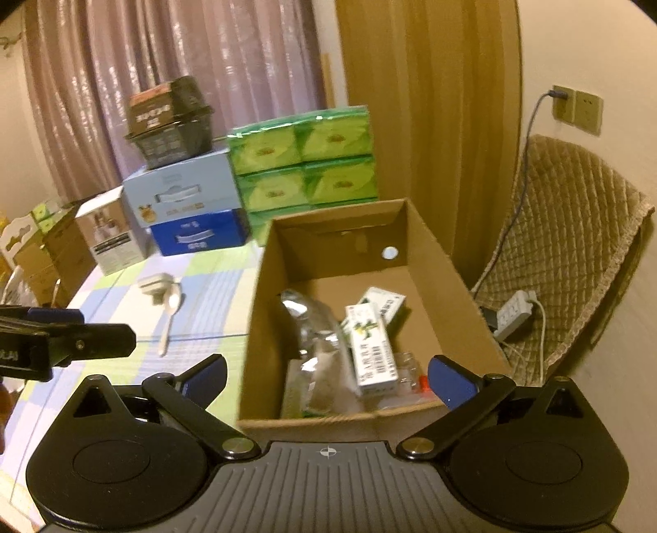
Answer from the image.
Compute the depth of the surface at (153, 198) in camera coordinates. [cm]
56.5 cm
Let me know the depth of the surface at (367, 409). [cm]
27.7 cm
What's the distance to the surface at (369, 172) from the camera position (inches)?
20.4 in
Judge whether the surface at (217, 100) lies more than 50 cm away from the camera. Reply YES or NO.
YES
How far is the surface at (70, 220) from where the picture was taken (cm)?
105.0 cm
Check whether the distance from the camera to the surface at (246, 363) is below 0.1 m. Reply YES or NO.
NO
